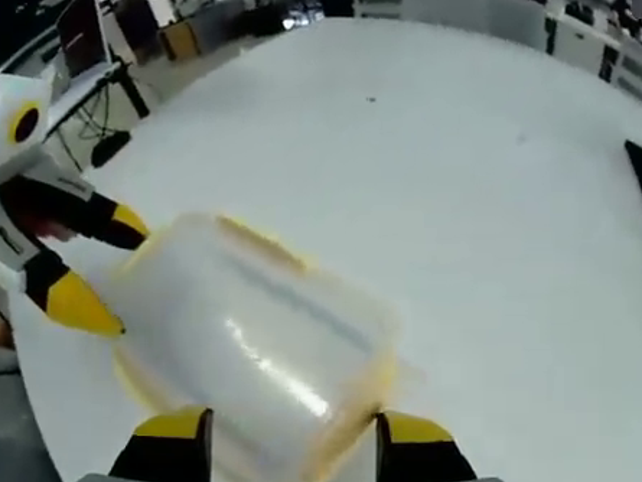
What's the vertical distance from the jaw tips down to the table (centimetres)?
6.0 cm
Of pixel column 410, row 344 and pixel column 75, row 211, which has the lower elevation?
Pixel column 410, row 344
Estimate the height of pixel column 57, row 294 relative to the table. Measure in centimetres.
11.6 cm
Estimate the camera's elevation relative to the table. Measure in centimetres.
19.6 cm
